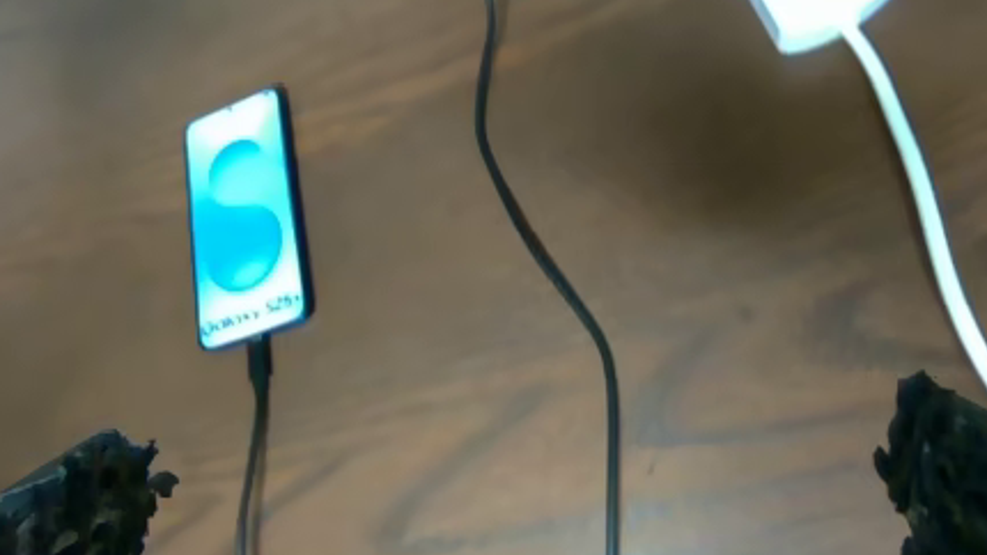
- What's the distance from the claw tips to the phone seen at (246, 219) (metres)? No need to be exact.
= 0.39
